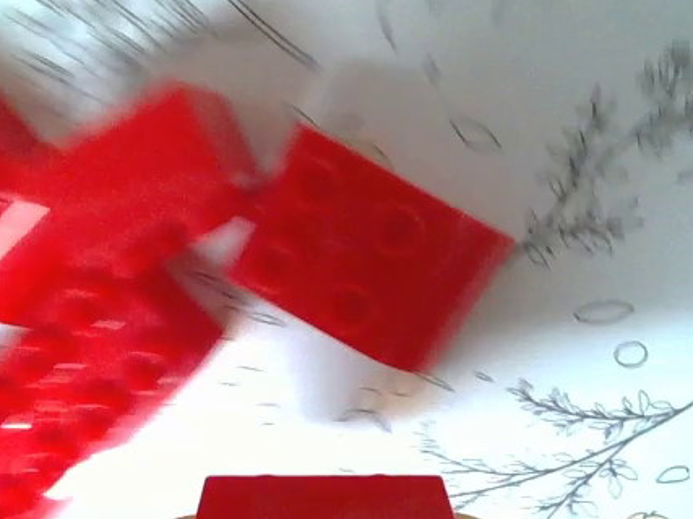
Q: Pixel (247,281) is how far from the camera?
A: I'd say 0.113 m.
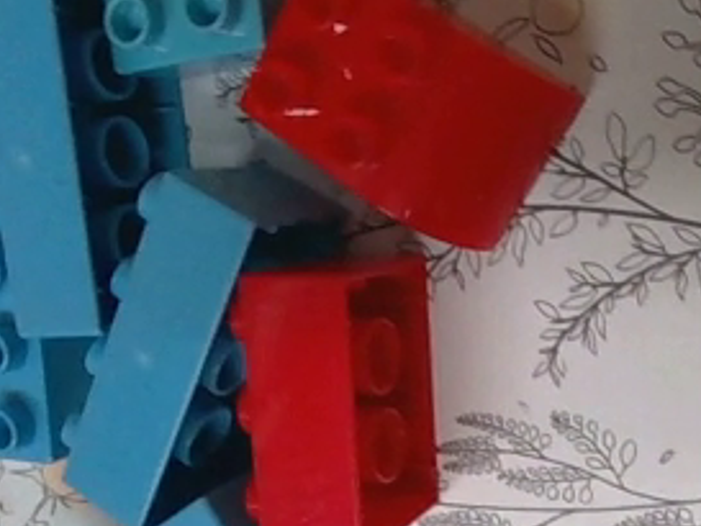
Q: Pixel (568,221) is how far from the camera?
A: I'd say 0.171 m.
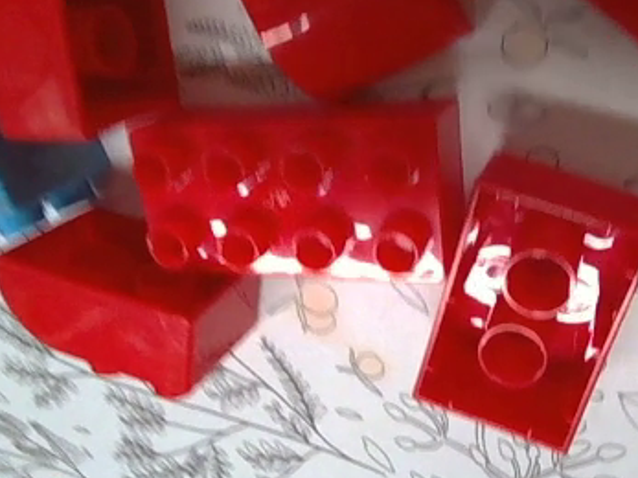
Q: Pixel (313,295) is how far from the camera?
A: I'd say 0.169 m.
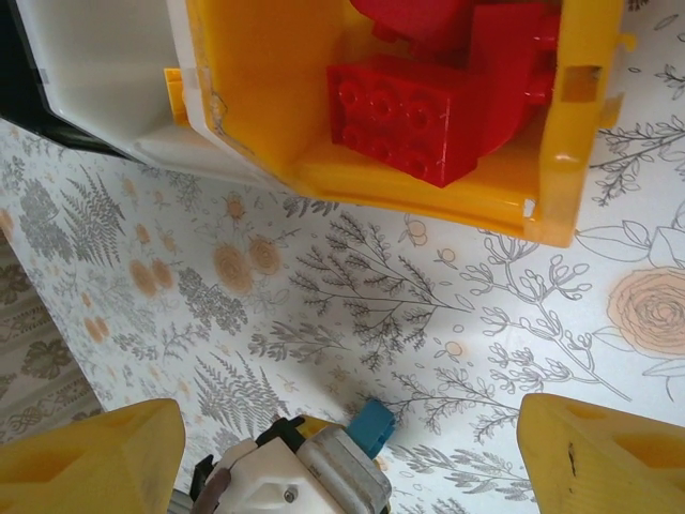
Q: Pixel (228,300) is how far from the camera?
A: I'd say 0.333 m.
